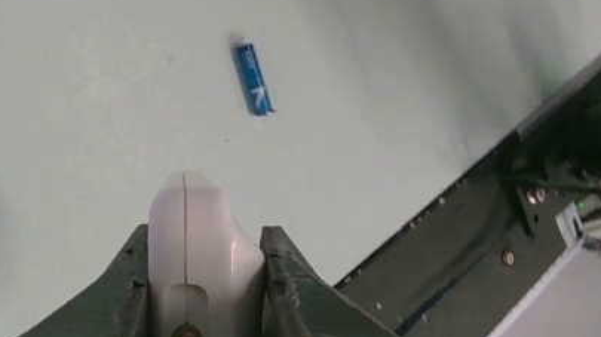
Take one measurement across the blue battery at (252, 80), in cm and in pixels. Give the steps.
Actual size ~ 4.7 cm
Opposite edges: (239, 37), (263, 116)
Size in the image = sqrt((263 - 239)**2 + (116 - 37)**2) = 83 px
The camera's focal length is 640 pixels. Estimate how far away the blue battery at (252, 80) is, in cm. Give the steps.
Distance = focal length * actual size / size in the image = 640 * 4.7 / 83 = 36.2 cm
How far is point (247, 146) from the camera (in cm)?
37.8
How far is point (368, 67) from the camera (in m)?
0.424
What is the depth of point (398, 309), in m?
0.440
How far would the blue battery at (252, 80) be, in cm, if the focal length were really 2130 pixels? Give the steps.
Distance = focal length * actual size / size in the image = 2130 * 4.7 / 83 = 120.6 cm
